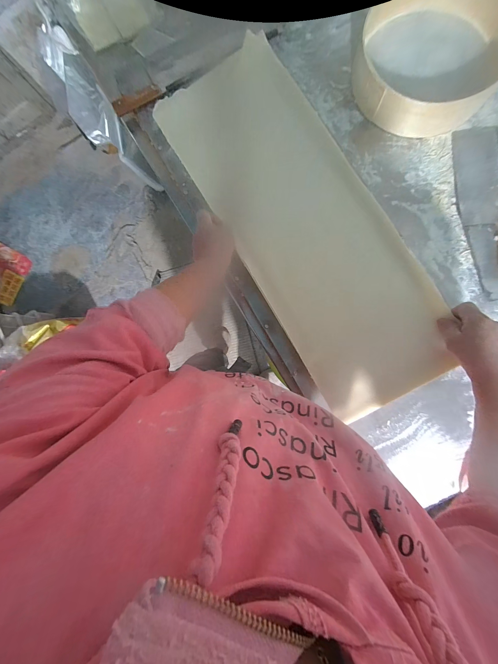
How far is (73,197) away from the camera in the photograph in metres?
1.597

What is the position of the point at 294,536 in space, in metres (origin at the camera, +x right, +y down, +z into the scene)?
(0.025, 0.112, 0.137)

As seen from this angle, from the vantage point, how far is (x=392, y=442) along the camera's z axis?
1.701 ft

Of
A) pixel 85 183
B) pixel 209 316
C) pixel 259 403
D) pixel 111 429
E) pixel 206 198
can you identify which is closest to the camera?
pixel 111 429

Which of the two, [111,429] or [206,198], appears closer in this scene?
[111,429]

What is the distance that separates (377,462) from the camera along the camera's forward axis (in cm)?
24.0

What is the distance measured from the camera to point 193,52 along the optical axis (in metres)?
0.614

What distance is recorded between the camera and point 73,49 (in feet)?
2.310

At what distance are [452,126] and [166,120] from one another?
61.3 cm

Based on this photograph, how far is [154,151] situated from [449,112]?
0.647 meters

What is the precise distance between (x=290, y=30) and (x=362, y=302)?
0.690 meters

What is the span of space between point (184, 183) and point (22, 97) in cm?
170.6

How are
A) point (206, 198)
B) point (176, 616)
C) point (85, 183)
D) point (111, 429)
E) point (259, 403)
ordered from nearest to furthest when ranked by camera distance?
point (176, 616) < point (111, 429) < point (259, 403) < point (206, 198) < point (85, 183)

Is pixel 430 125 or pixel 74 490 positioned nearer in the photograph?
pixel 74 490

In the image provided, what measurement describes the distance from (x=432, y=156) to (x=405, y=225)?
16.5cm

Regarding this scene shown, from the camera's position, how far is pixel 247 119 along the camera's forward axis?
1.587 ft

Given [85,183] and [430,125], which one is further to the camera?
[85,183]

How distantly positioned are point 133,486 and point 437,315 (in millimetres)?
495

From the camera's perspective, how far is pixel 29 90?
1380 millimetres

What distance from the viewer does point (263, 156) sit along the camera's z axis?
19.00 inches

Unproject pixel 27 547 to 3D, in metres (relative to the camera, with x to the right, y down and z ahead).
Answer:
(-0.087, 0.085, 0.098)

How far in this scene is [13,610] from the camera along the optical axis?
88 mm

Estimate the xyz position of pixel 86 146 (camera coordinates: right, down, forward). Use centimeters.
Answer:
(-103.9, -118.3, 159.9)
